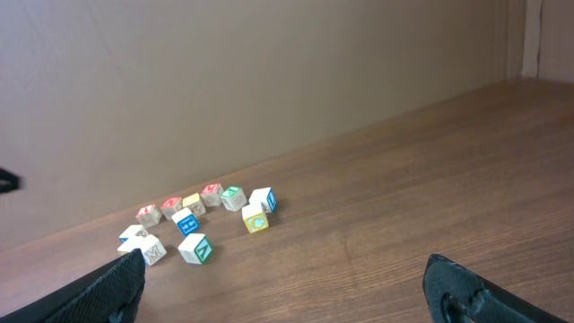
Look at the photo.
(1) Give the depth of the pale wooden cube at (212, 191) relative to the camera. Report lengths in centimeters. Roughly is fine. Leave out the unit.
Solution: 53
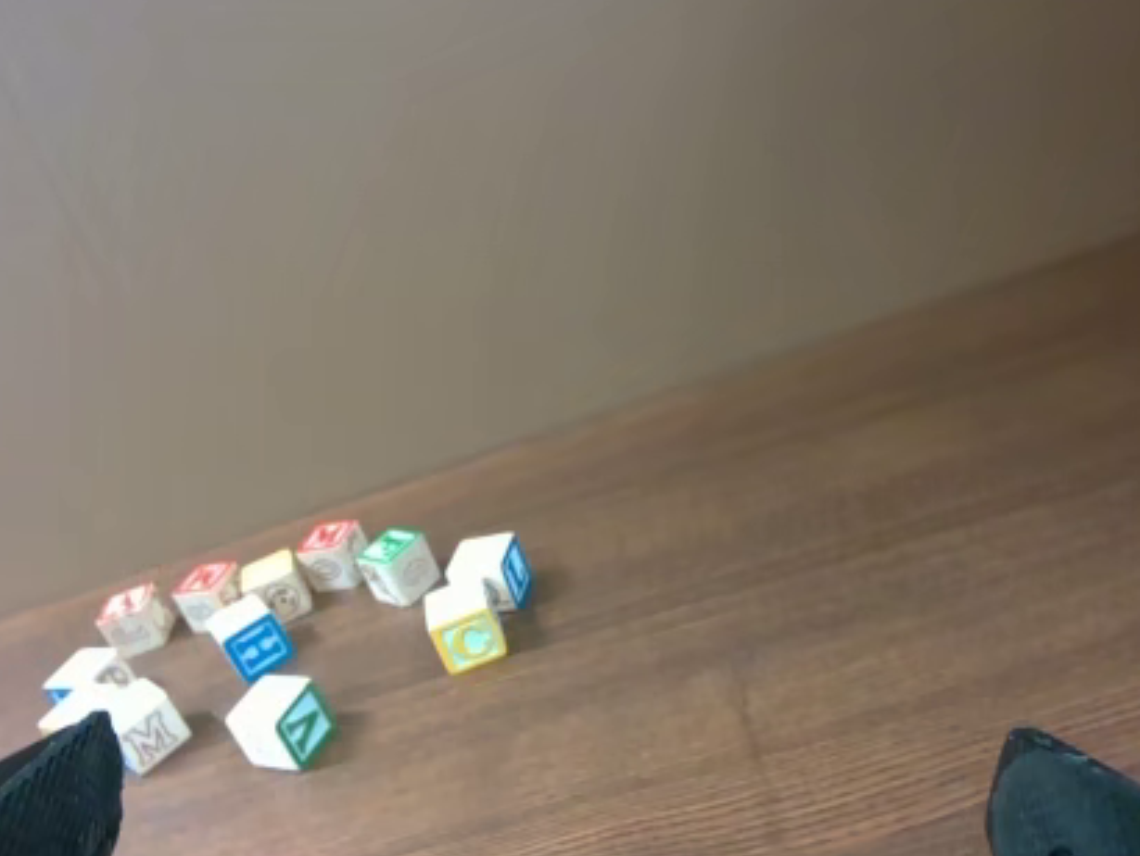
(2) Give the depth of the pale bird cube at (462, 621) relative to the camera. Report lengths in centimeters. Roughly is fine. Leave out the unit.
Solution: 42
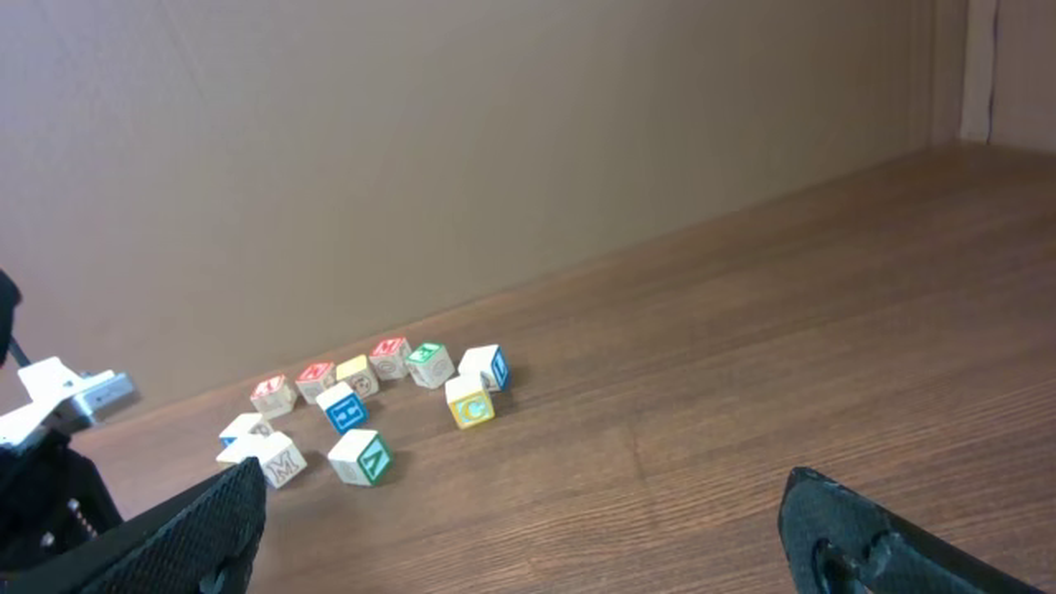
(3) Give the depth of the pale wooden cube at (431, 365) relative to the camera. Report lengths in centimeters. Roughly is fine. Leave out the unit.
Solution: 49
